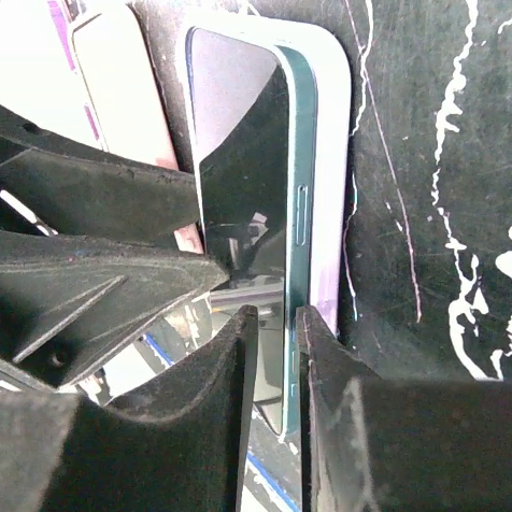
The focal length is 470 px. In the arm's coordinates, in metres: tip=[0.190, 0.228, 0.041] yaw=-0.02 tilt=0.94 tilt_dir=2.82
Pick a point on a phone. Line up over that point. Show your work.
Phone: at (258, 93)
Spot straight below the gripper: (339, 280)
Offset right in the picture ≈ -0.020 m
Offset up in the picture ≈ 0.063 m
Picture right, in the arm's axes = (cos(yaw), sin(yaw)) = (cos(-0.02), sin(-0.02)) = (1.000, -0.020)
Picture up, in the arm's axes = (-sin(yaw), cos(yaw)) = (0.020, 1.000)
Move = offset right × picture right + offset up × picture up = -0.020 × (1.000, -0.020) + 0.063 × (0.020, 1.000) = (-0.019, 0.063) m
New position = tip + move = (0.190, 0.228) + (-0.019, 0.063) = (0.171, 0.291) m
Distance to move = √((-0.019)² + 0.063²) = 0.066 m
Already lined up (within 0.02 m)? 0.066 ≥ 0.02, so no
